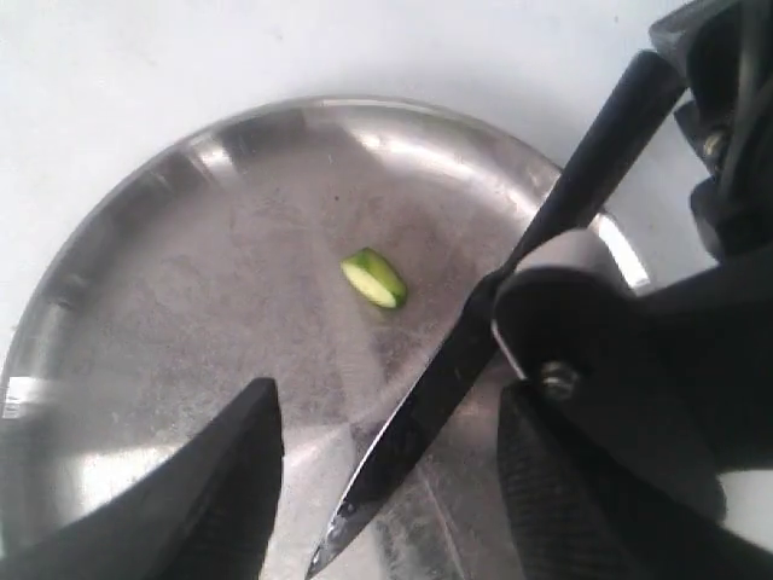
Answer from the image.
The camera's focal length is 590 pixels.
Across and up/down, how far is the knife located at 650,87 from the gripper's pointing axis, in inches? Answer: right 4 inches / up 2 inches
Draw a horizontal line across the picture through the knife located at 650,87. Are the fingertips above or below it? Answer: below
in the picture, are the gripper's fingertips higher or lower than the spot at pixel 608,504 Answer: higher
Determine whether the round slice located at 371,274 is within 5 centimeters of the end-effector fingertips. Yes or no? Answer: no
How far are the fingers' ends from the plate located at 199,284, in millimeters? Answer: approx. 141 millimeters
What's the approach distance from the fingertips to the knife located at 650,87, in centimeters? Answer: approx. 11 centimeters
